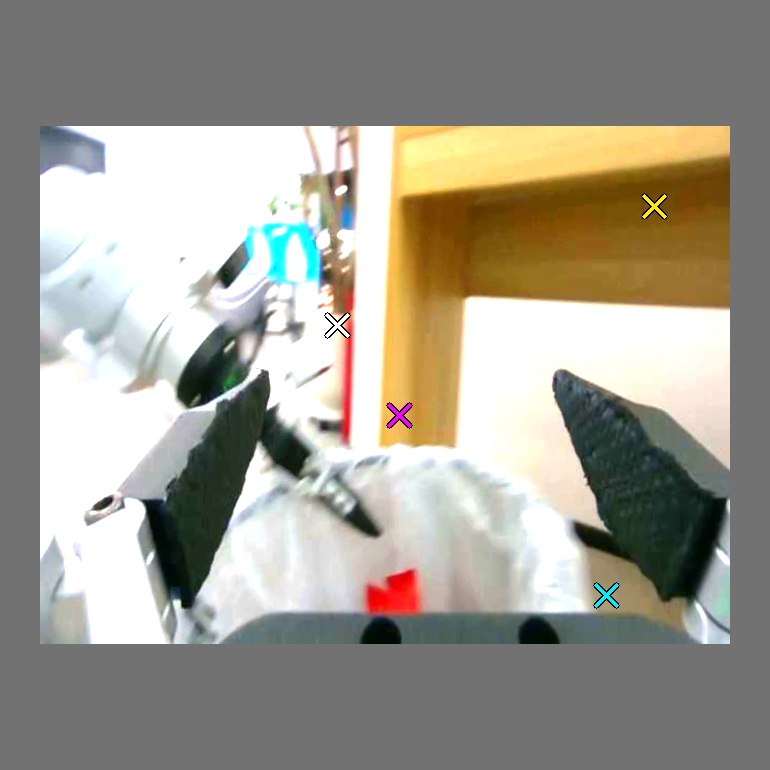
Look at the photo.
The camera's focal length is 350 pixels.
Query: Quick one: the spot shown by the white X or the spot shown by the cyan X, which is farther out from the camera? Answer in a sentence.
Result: Of the pair the spot shown by the cyan X and the spot shown by the white X, the one farther out is the spot shown by the white X.
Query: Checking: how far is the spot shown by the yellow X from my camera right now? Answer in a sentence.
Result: The spot shown by the yellow X lies at roughly 701 millimetres from the camera.
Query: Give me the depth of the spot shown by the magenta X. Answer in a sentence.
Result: The spot shown by the magenta X lies at roughly 691 millimetres from the camera.
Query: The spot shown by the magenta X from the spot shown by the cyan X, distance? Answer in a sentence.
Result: The distance of the spot shown by the magenta X from the spot shown by the cyan X is about 669 millimetres.
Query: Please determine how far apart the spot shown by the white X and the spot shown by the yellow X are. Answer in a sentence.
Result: The spot shown by the white X and the spot shown by the yellow X are 1361 millimetres apart.
